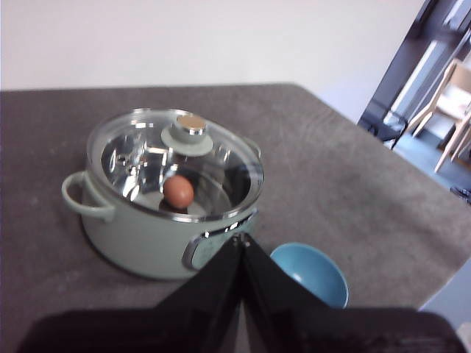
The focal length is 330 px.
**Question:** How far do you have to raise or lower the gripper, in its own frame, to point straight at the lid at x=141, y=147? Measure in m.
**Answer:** It's 0.067 m down.

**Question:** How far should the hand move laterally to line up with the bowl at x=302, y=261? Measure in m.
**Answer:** It comes to 0.092 m right.

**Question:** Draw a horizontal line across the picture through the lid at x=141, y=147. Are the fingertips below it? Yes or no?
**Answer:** Yes.

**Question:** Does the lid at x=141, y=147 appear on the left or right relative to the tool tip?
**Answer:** From what I can see, left.

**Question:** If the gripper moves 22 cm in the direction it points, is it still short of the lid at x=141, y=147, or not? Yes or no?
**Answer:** yes

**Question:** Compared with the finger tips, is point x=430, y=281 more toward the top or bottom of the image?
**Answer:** Point x=430, y=281 is closer to the bottom edge than the finger tips.

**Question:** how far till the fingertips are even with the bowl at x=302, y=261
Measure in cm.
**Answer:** 31.5 cm from the fingertips.

